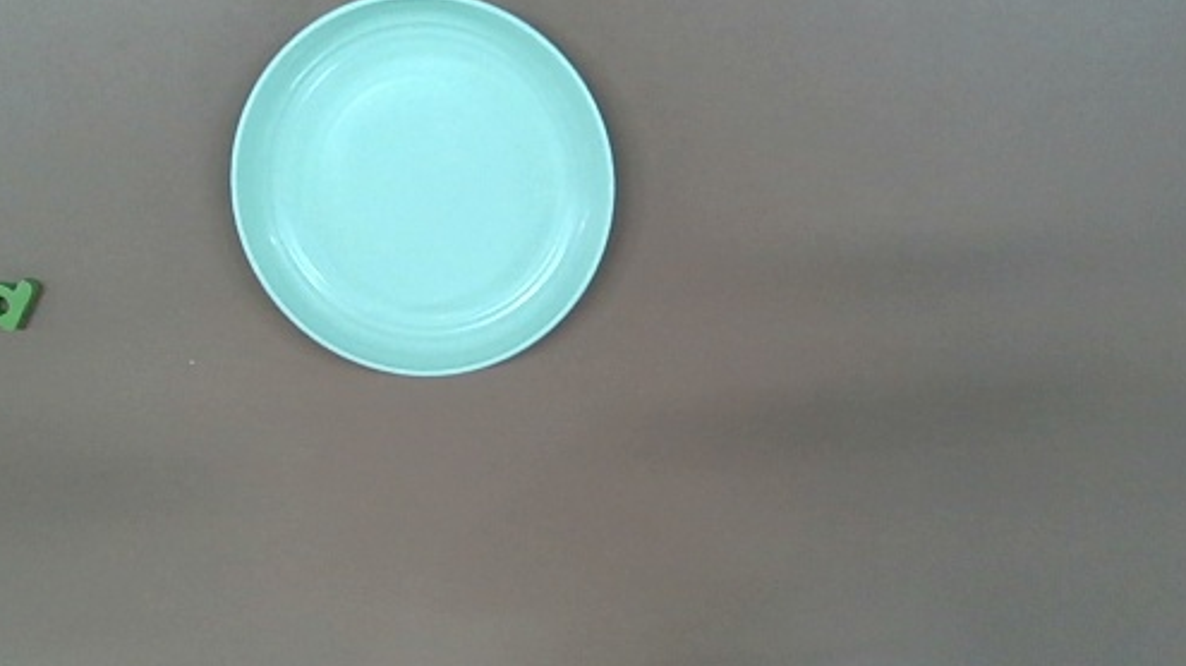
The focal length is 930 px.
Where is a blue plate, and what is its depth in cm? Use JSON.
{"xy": [422, 149], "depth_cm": 49.5}
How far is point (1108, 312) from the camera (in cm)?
53.4
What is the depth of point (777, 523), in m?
0.572
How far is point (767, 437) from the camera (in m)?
0.554
